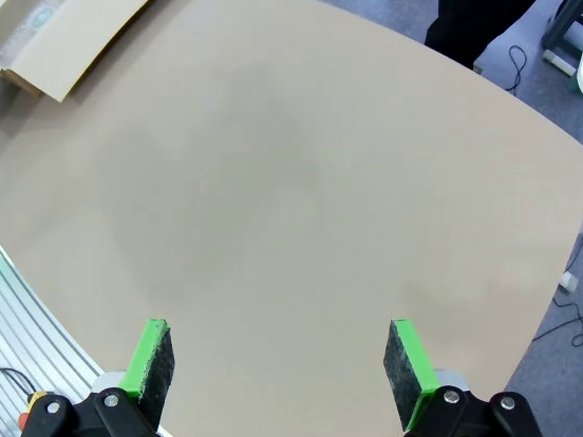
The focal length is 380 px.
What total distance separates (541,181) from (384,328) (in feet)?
0.891

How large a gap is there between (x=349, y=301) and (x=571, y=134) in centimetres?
157.0

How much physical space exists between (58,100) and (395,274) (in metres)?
0.540

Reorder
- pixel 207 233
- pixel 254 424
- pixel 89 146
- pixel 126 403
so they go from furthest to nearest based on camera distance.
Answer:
1. pixel 89 146
2. pixel 207 233
3. pixel 254 424
4. pixel 126 403

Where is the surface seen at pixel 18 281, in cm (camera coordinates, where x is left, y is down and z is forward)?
(54.7, 11.9, 62.0)

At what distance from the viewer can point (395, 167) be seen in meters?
0.433

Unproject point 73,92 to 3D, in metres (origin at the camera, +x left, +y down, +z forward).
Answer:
(0.363, -0.216, 0.543)

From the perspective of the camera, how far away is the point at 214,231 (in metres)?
0.438

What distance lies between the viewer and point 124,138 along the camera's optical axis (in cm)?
48.5

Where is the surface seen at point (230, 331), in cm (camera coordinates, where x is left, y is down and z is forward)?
(6.7, 12.4, 40.3)

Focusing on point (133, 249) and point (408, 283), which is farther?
point (133, 249)

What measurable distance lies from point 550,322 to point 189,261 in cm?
133.4

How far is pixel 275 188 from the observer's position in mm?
444

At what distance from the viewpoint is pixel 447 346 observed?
1.210 ft

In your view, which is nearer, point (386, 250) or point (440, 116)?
point (386, 250)

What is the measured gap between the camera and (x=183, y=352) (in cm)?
40.2

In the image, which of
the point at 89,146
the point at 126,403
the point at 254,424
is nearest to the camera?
the point at 126,403

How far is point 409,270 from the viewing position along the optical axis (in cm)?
39.8

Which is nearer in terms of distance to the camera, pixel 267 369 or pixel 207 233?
pixel 267 369

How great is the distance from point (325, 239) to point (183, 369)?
8.64 inches

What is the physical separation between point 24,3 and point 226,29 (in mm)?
548

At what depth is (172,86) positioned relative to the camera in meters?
0.503

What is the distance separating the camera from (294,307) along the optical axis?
0.402 metres
